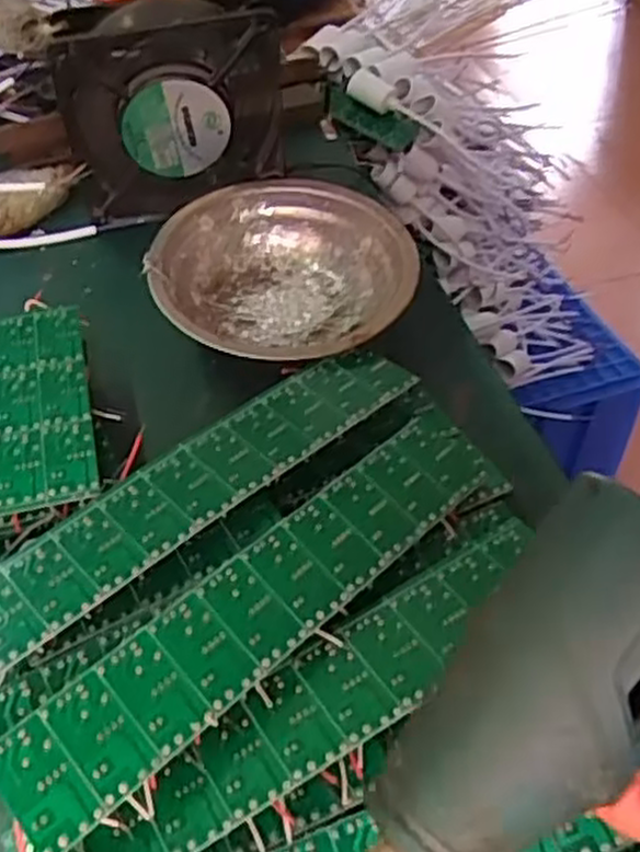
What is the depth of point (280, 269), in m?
0.40
